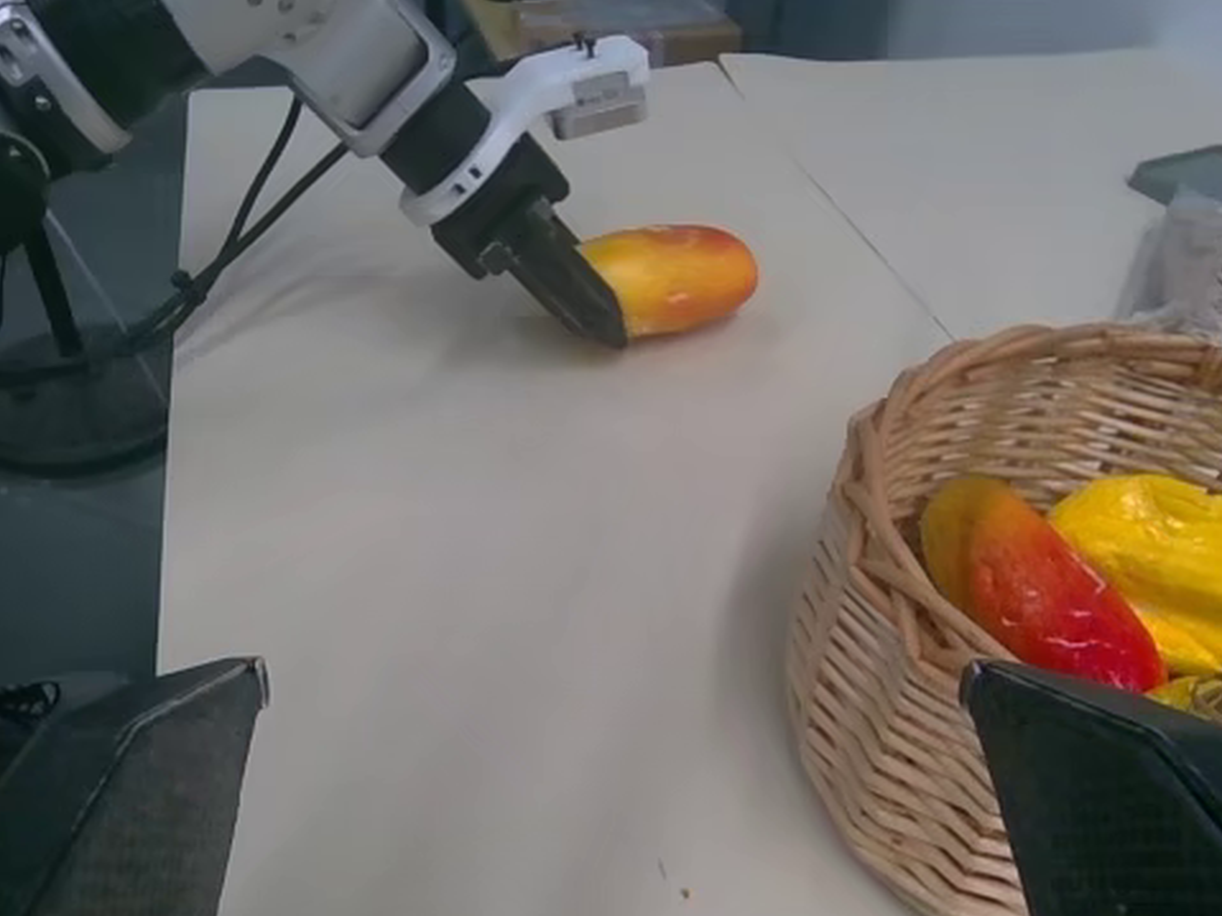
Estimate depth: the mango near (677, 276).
Approx. 17.8 inches.
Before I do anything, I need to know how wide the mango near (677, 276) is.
Approx. 1.9 inches.
